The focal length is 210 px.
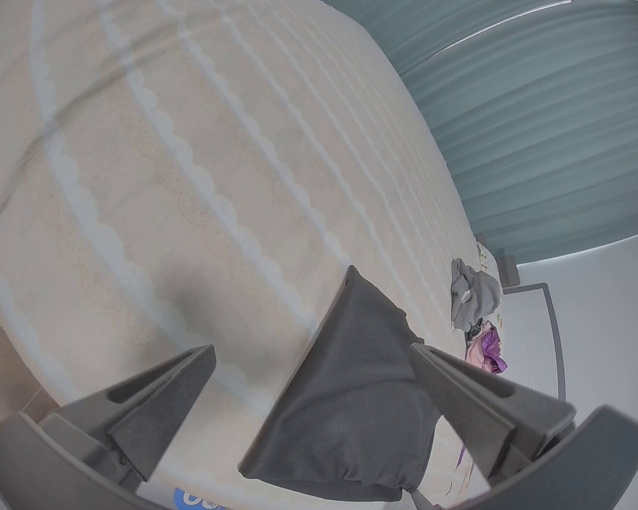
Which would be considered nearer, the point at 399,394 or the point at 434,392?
the point at 434,392

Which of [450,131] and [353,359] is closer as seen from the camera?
[353,359]

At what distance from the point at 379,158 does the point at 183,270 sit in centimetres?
35.3

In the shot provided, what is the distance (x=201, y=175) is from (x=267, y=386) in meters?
0.163

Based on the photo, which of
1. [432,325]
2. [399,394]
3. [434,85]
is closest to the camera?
[399,394]

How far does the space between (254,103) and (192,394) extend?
24.1 cm

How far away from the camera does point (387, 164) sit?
37.0 centimetres

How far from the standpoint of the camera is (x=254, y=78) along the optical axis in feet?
0.609

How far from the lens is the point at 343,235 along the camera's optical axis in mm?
235

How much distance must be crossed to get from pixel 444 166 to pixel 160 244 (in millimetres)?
1194

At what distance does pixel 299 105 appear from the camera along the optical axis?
0.750 feet

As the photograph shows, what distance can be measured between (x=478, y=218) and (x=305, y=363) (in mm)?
1808

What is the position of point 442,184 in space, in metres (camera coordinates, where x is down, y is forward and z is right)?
(-0.278, 0.752, 0.496)

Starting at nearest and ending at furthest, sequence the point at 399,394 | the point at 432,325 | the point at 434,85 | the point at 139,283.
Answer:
the point at 139,283, the point at 399,394, the point at 432,325, the point at 434,85

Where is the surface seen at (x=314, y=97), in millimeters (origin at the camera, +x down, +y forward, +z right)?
(-222, 255, -5)

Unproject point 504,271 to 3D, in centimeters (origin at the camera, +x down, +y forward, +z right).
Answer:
(13.8, 132.0, 143.4)

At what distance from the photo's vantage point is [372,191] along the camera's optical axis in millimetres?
302

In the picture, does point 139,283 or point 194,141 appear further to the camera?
point 194,141

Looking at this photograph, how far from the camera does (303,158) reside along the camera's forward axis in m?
0.215

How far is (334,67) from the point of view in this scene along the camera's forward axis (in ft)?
1.078

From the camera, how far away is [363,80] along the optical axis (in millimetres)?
418

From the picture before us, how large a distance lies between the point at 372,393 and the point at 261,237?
0.192 metres

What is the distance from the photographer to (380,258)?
28.1 centimetres
